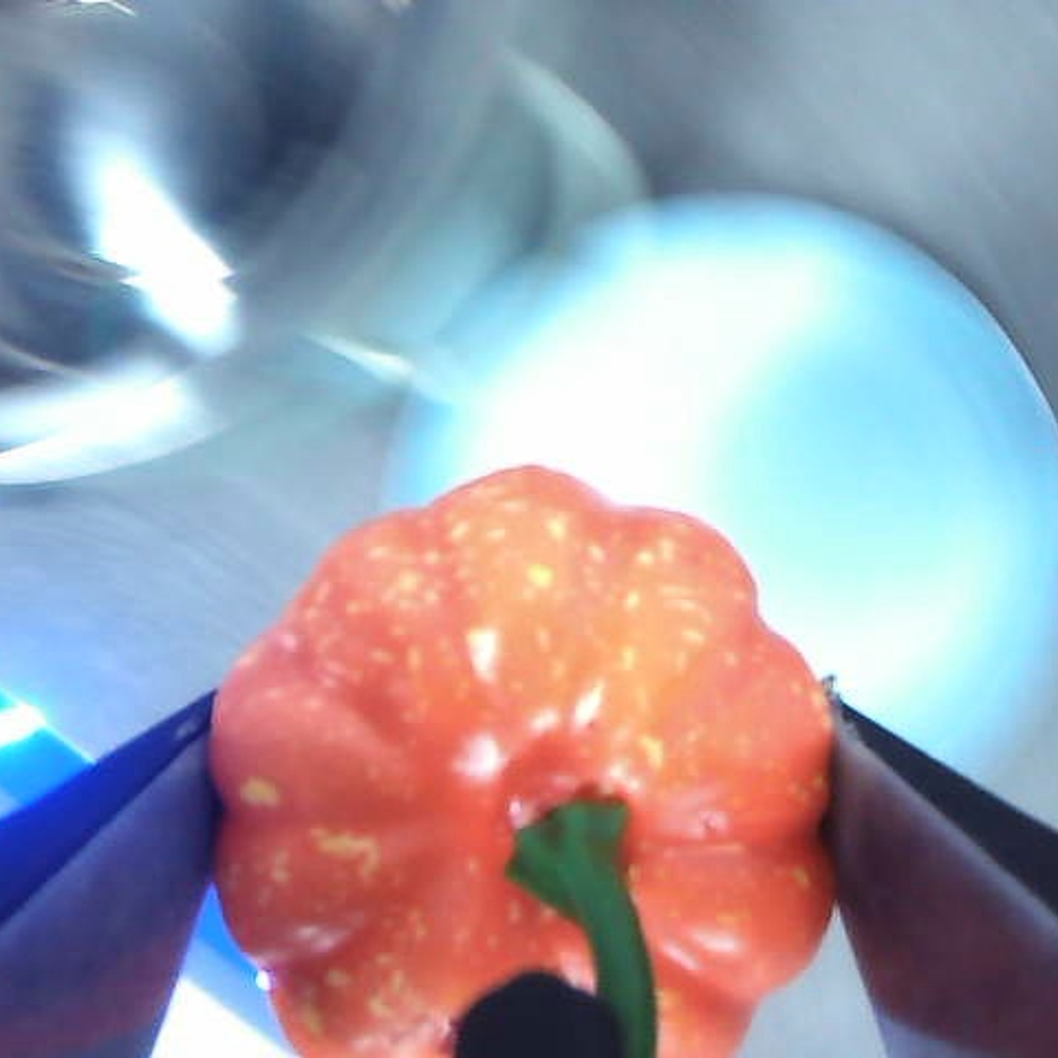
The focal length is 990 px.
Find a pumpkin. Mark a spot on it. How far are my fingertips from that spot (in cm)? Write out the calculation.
Where the fingertips would meet: at (521, 718), depth ≈ 13.4 cm
Pumpkin: at (527, 752), depth ≈ 10.2 cm
Ahead = object depth - fingertip depth = 10.2 - 13.4 = -3.2 cm
Right of the fingertips ≈ 0.1 cm
Down from the fingertips ≈ -0.3 cm
Total distance = sqrt(ahead^2 + right^2 + down^2) = sqrt((-3.2)^2 + 0.1^2 + (-0.3)^2) = 3.2 cm
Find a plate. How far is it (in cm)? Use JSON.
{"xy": [792, 488], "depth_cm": 32.2}
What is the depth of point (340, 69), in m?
0.319
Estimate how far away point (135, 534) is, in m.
0.343
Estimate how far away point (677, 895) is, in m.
0.106
